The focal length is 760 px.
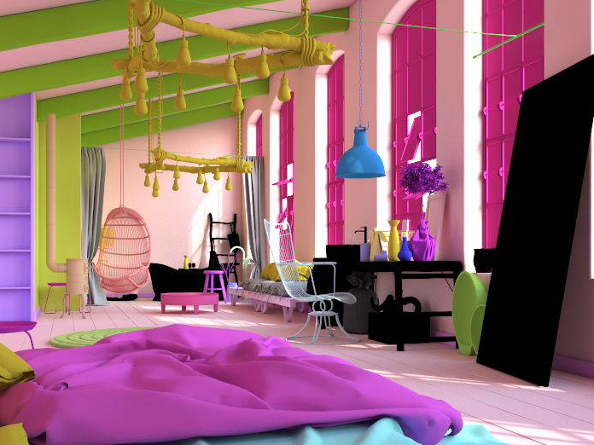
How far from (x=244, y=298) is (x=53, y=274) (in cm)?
360

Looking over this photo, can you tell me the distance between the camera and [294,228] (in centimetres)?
1226

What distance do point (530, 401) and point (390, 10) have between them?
18.3 ft

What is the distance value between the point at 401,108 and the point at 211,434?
6.98 meters

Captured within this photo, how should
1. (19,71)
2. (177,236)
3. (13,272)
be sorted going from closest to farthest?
(19,71), (13,272), (177,236)

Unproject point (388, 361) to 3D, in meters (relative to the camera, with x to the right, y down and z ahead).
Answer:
(0.75, 1.13, 6.12)

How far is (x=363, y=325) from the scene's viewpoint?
8229mm

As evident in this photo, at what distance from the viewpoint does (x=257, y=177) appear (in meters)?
14.1

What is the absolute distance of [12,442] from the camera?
2043 millimetres

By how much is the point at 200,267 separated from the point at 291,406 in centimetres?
1305

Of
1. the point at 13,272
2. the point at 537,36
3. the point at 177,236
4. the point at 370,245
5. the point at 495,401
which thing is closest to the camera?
the point at 495,401

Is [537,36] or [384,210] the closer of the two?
[537,36]

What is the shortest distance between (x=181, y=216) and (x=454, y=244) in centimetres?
916

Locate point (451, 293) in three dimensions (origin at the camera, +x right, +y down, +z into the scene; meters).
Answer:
(1.48, 0.69, 7.30)

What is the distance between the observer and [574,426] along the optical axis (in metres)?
3.80

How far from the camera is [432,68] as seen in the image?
325 inches

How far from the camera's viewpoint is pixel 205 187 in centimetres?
1158

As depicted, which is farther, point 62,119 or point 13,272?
point 62,119

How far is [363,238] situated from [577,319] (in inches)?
164

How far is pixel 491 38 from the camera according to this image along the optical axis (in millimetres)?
7131

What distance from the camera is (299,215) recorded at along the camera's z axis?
39.5ft

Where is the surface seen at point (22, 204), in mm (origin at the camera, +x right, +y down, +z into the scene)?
(-3545, -237, 9723)

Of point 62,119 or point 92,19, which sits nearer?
point 92,19
